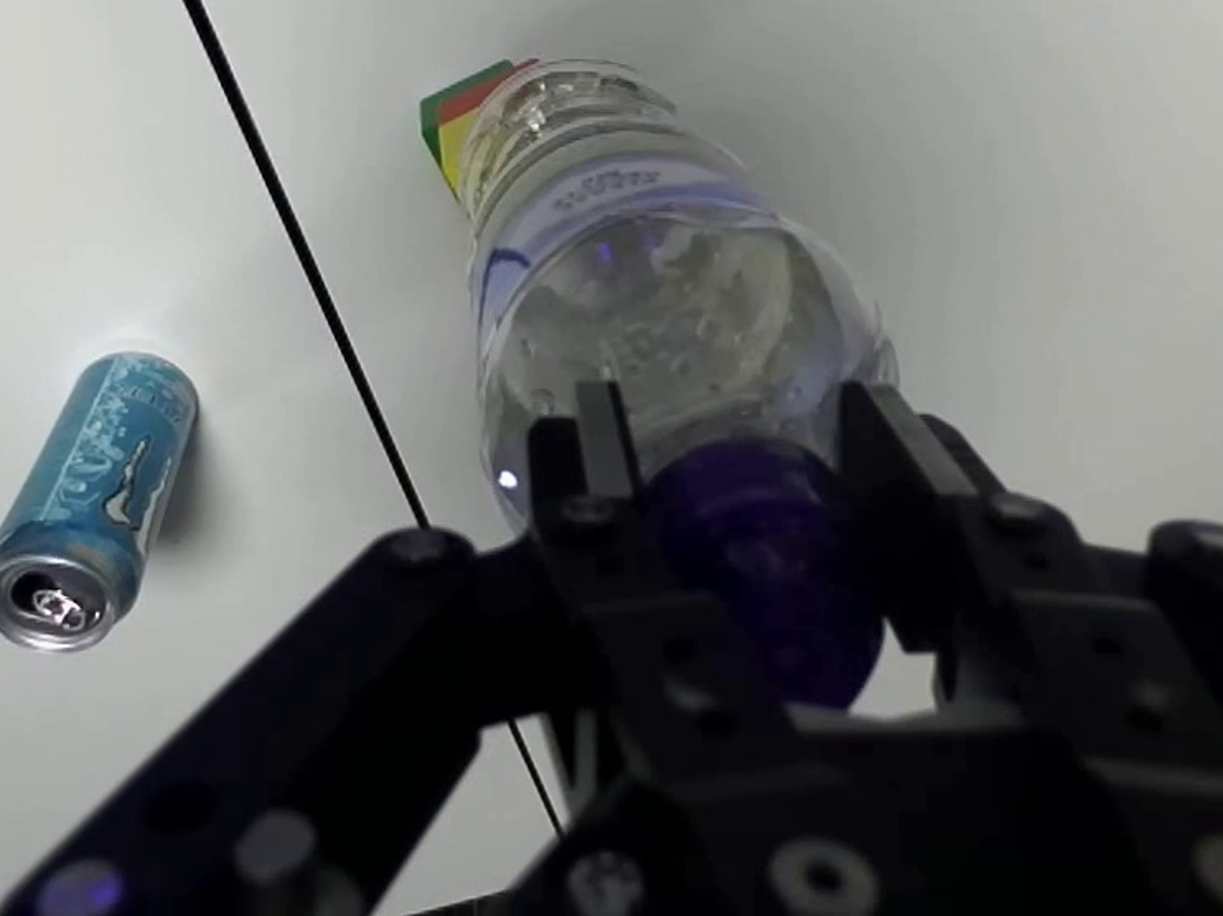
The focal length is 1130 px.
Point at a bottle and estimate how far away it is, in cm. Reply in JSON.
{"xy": [732, 312], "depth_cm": 18.4}
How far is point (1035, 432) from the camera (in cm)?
68.7
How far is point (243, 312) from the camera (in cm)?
60.5
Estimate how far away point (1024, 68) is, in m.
0.575
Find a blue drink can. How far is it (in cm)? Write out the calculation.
Location: (88, 509)
Edges: (27, 480), (157, 523)
Span in pixels = √((157 − 27)² + (523 − 480)²) = 137 px
Actual span ≈ 5.9 cm
Depth = focal length × actual span ÷ span in pixels = 1130 × 5.9 ÷ 137 = 48.7 cm
